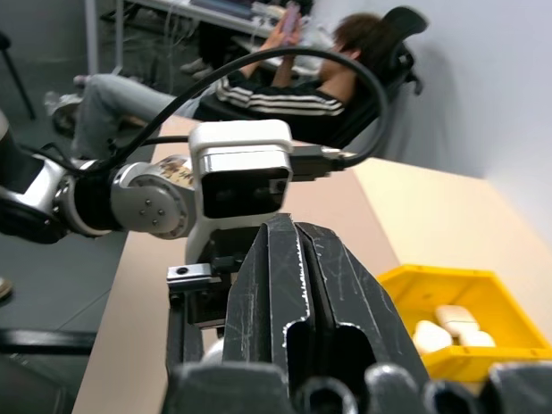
the person near <253, 86> compared to the spot at pixel <262, 194>, nearer	the spot at pixel <262, 194>
the spot at pixel <526, 322> / the person near <253, 86> distance	86 cm
the spot at pixel <269, 146> z distance from camera	16 cm
distance between the spot at pixel <65, 221> and the spot at pixel <296, 285>	30 cm
farther from viewpoint the spot at pixel <209, 158> vs the spot at pixel <231, 292>	the spot at pixel <209, 158>
